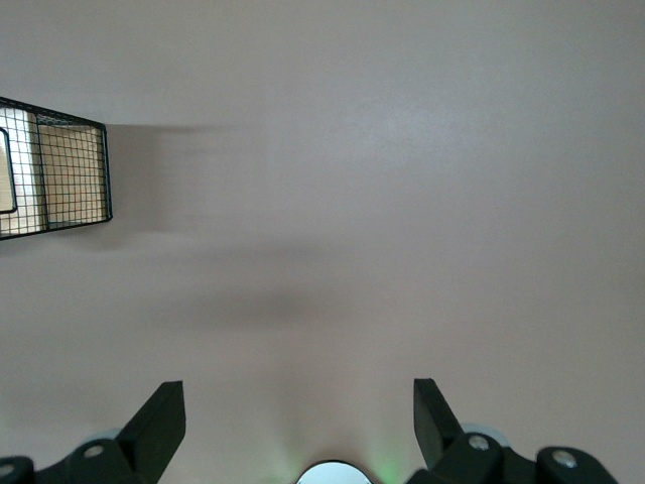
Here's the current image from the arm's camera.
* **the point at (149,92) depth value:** 618 mm
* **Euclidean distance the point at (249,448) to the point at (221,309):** 272 mm
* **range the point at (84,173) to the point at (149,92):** 164 mm
